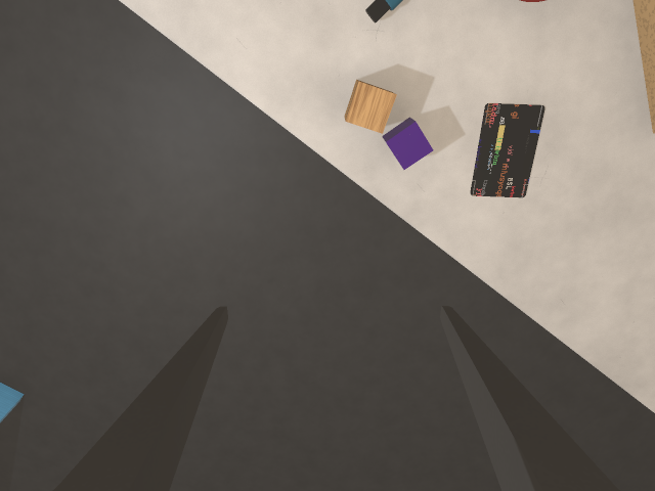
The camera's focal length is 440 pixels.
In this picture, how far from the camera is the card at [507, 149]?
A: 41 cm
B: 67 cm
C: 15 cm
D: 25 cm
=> A
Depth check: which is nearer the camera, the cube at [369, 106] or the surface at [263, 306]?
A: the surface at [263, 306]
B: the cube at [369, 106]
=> B
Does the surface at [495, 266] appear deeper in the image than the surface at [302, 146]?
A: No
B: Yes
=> A
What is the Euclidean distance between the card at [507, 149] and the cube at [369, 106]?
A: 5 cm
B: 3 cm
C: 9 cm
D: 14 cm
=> D
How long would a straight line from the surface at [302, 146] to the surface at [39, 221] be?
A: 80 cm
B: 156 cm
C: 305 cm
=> A
